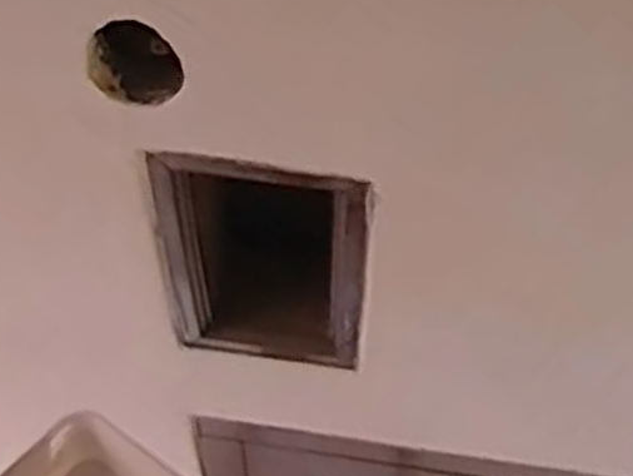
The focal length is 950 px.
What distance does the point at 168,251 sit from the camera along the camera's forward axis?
0.733m

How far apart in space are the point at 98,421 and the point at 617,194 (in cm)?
35.6

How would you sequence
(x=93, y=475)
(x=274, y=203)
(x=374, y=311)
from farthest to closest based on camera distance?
(x=274, y=203) > (x=374, y=311) > (x=93, y=475)

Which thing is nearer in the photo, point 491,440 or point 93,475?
point 93,475

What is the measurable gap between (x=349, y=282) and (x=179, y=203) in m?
0.143

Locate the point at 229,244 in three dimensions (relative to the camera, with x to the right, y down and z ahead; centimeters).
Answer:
(-8.0, 0.7, 87.8)

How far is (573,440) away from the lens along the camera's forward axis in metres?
0.856

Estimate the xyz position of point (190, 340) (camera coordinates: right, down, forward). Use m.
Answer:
(-0.108, 0.088, 0.814)

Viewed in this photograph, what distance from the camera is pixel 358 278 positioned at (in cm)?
72.4

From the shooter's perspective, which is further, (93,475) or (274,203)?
(274,203)

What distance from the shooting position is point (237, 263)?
87.9cm

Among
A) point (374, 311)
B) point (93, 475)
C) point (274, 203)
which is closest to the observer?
point (93, 475)

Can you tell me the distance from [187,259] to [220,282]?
0.135 m

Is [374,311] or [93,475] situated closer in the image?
[93,475]

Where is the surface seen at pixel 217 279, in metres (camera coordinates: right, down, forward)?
(-0.093, 0.040, 0.883)

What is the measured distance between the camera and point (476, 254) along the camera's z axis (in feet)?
2.208

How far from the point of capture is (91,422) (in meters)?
0.586

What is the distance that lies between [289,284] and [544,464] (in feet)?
1.000

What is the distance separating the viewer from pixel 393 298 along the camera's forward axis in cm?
72.9

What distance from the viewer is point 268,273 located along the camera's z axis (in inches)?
34.10

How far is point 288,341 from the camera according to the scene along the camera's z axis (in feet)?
2.738

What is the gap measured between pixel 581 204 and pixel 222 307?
0.386 metres

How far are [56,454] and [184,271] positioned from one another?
0.212 meters
